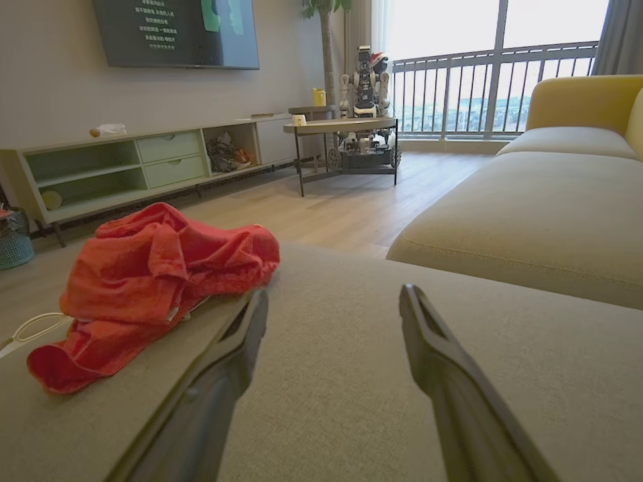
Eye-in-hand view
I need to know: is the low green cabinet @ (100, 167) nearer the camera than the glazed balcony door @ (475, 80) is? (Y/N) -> Y
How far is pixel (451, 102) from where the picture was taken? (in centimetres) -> Roughly 374.4 centimetres
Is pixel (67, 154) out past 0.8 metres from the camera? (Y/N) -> Y
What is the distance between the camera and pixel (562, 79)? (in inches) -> Roughly 90.3 inches
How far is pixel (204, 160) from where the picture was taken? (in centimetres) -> Roughly 235.5 centimetres
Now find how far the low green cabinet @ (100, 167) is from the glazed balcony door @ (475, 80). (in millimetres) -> Roughly 3551 millimetres
